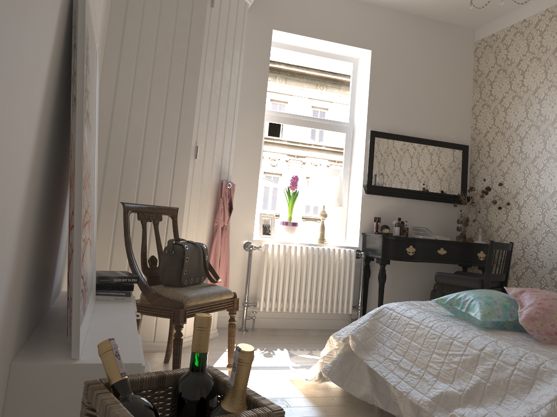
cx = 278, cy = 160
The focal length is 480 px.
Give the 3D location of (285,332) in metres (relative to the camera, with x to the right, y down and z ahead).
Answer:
(0.05, 1.35, 3.76)

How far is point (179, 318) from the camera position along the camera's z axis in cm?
223

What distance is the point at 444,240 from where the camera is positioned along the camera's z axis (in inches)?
157

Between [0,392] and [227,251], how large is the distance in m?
2.36

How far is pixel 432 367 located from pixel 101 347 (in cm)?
146

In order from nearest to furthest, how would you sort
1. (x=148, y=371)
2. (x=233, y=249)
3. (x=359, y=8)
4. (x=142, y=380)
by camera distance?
(x=142, y=380) < (x=148, y=371) < (x=233, y=249) < (x=359, y=8)

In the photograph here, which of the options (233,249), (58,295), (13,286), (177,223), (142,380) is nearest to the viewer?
(142,380)

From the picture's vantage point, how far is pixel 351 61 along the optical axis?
4.62 m

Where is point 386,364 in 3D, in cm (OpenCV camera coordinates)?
(48, 91, 213)

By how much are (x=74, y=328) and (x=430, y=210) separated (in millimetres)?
3674

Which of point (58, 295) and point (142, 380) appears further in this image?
point (58, 295)

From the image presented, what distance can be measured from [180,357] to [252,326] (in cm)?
165

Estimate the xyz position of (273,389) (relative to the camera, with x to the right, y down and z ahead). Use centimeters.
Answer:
(-2, 119, 249)

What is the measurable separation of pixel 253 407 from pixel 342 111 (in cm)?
384

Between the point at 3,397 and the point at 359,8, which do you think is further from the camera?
the point at 359,8

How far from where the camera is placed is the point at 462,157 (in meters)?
4.58

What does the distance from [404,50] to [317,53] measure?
2.66 feet

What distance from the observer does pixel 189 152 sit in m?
3.14

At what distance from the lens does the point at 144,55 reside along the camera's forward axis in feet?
10.2

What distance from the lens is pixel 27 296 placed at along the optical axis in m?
1.36

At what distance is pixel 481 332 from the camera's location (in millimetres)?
1895

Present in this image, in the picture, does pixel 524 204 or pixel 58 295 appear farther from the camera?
pixel 524 204

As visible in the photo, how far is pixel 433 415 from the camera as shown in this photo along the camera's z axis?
175 centimetres
